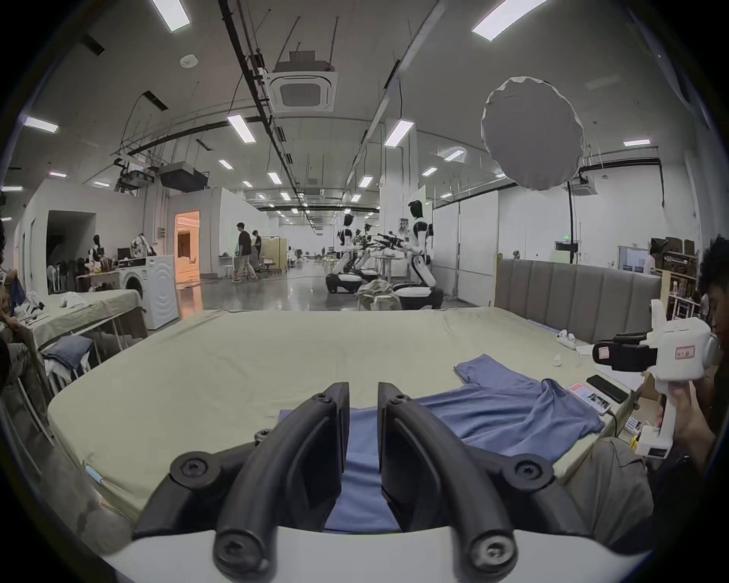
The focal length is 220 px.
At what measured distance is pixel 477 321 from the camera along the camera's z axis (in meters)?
1.04

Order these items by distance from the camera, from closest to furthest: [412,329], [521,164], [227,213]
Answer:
[412,329], [521,164], [227,213]

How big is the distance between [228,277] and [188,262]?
5.722 ft

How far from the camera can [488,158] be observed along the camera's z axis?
664.2cm

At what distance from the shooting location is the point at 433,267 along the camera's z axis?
4535mm

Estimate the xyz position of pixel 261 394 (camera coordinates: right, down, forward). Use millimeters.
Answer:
(-243, 241, 434)

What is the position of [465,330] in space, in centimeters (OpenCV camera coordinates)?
(46.7, 17.6, 92.2)

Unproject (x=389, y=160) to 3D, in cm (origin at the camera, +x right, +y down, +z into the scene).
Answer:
(76.7, -411.1, 587.9)

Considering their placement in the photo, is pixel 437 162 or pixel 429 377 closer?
pixel 429 377

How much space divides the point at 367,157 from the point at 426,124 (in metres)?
2.44

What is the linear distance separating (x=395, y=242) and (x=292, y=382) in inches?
93.53

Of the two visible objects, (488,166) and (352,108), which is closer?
(352,108)

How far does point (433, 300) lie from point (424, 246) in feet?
2.41

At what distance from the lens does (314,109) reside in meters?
2.68

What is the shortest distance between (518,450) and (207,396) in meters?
0.66

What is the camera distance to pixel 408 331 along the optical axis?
91.7 cm

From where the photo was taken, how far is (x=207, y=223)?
18.703 feet

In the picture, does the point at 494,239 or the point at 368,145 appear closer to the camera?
the point at 494,239

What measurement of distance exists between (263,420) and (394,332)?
647 mm

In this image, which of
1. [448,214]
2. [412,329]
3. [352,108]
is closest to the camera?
[412,329]

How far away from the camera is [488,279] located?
9.209ft

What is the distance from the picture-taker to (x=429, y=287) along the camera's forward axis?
2899mm

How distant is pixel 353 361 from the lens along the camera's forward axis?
0.64m
